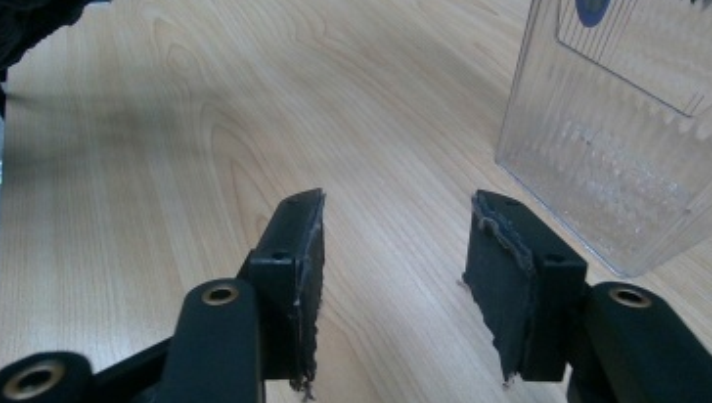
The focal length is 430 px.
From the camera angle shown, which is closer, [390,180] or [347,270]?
[347,270]

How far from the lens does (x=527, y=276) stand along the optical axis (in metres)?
0.07

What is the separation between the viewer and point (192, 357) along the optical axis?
5.7 cm

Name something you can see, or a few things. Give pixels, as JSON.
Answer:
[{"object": "clear ridged plastic bin", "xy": [646, 110]}]

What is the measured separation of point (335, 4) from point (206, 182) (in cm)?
25.1

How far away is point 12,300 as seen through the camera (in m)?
0.19

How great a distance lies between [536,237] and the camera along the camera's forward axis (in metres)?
0.08

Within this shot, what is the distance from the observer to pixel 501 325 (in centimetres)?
8.6

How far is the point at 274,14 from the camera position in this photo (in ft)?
1.29

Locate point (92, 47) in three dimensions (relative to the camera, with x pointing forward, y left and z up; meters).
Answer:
(0.353, 0.219, 0.128)

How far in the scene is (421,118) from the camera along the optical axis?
0.940 ft

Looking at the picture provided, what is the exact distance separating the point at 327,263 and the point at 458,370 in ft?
0.25

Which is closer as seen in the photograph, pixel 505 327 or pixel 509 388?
pixel 505 327

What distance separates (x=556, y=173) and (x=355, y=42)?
21.2 cm

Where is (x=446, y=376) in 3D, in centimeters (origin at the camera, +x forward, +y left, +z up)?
(17.1, -3.7, -7.1)

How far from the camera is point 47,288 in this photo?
0.649 ft

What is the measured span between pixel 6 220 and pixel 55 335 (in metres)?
0.09

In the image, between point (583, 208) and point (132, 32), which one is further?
point (132, 32)
